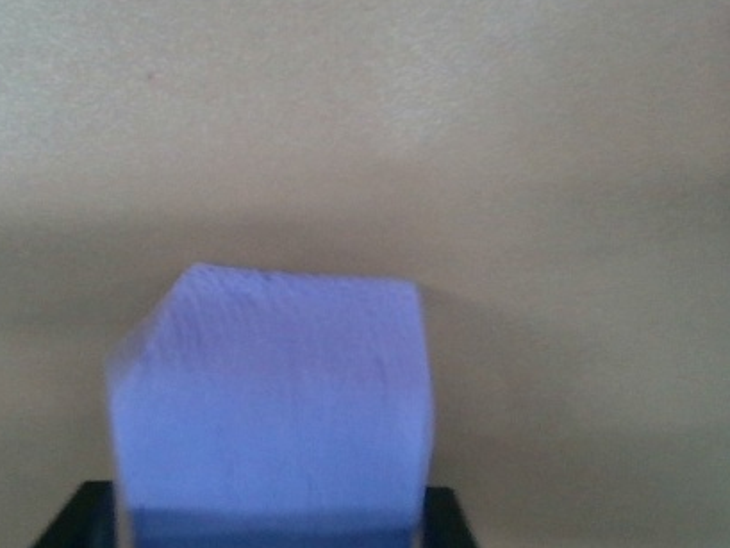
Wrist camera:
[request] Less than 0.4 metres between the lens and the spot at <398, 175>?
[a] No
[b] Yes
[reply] b
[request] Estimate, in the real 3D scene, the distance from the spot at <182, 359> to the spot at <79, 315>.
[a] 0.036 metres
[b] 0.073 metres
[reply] b
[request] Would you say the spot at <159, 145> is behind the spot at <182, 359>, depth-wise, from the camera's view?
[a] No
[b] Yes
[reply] b
